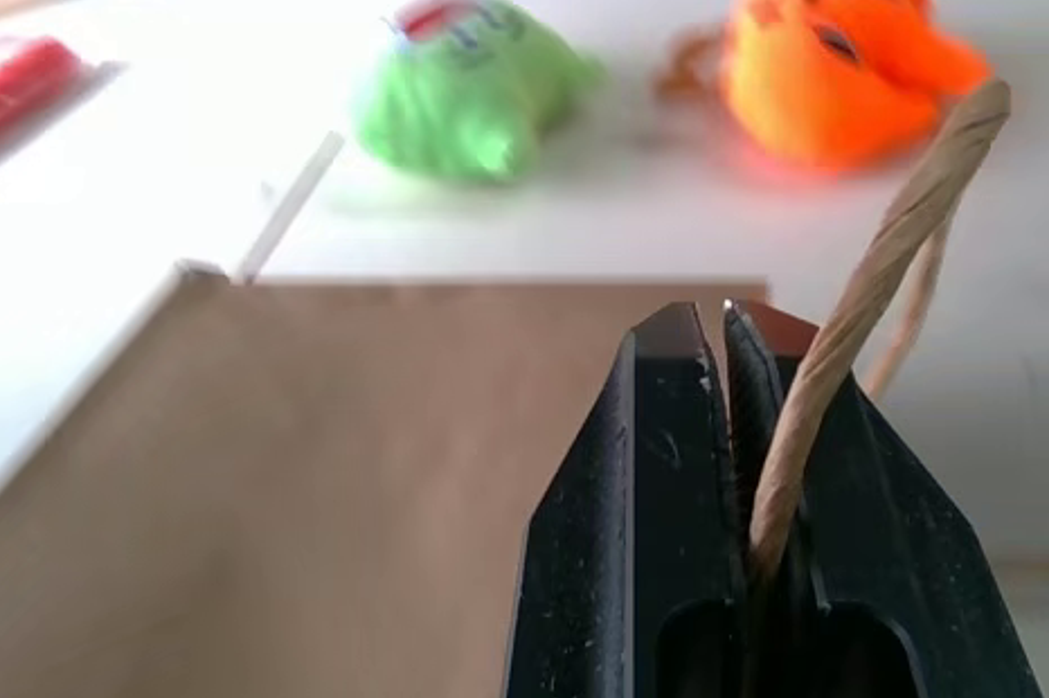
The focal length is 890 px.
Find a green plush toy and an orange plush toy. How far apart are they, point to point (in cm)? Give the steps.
Green plush toy: pixel (458, 104), depth: about 30.6 cm
Orange plush toy: pixel (838, 73), depth: about 28.2 cm
Gap in the image plane: about 12.6 cm
Depth gap = 30.6 - 28.2 = 2.4 cm
Straight-line distance = sqrt(gap in the image plane^2 + depth gap^2) = sqrt(12.6^2 + 2.4^2) = 12.8 cm
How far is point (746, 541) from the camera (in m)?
0.063
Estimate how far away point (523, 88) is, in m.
0.316
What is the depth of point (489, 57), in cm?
31.3
